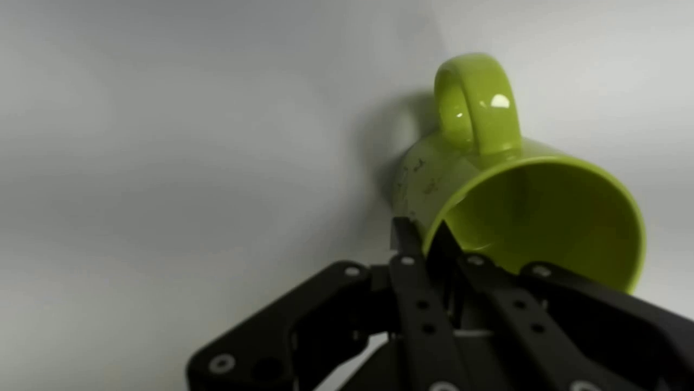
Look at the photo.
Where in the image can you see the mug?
(534, 212)
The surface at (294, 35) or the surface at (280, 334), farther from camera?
surface at (294, 35)
